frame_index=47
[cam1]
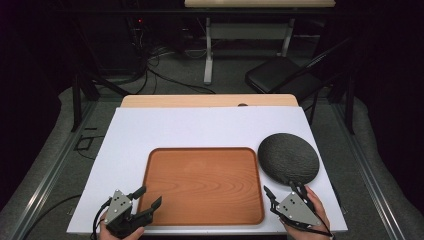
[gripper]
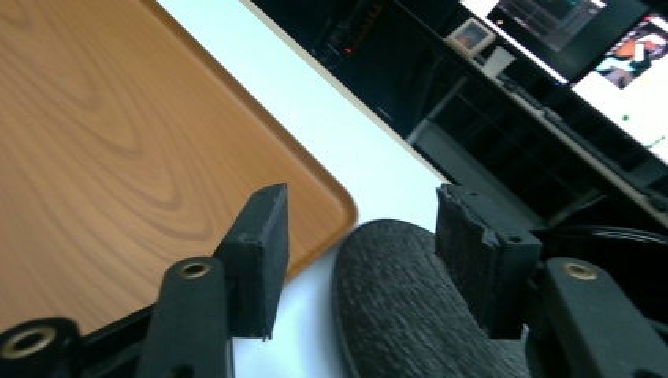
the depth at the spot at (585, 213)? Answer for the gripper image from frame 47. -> Around 58.7 inches
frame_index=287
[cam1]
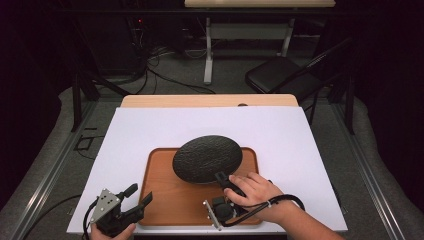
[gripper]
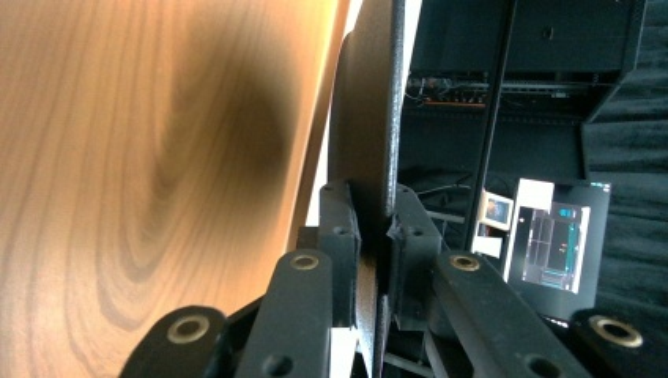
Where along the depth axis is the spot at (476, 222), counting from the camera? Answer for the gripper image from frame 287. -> Around 46.7 inches
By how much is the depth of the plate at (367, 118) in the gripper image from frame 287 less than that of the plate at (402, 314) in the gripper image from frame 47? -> 5.6 inches
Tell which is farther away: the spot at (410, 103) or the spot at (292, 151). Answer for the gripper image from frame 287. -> The spot at (410, 103)
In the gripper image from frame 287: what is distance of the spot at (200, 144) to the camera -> Around 8.0 inches
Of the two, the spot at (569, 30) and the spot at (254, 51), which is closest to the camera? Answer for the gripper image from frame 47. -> The spot at (254, 51)
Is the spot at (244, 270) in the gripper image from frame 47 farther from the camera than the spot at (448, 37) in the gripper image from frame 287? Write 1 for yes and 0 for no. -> 0
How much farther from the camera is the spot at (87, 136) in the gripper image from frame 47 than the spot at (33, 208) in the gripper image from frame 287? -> 3.1 inches
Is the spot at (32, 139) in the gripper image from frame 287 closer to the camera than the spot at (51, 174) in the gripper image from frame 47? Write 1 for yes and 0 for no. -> 1
